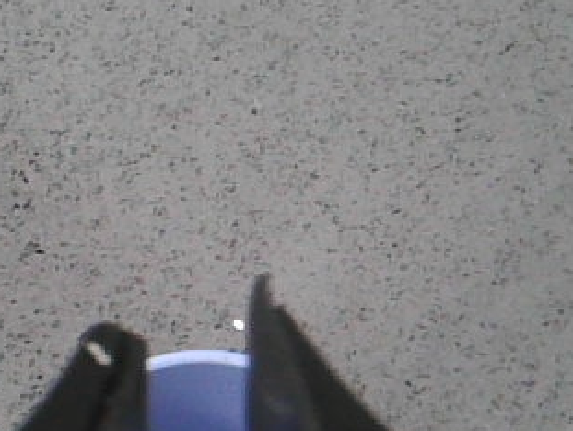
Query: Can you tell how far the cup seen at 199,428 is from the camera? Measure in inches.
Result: 9.5 in
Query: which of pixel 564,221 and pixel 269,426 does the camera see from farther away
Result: Pixel 564,221
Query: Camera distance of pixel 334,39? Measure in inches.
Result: 15.9 in
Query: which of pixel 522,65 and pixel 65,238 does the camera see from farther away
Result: Pixel 522,65
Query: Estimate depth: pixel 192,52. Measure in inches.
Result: 15.5 in
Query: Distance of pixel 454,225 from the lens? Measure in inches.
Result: 14.3 in
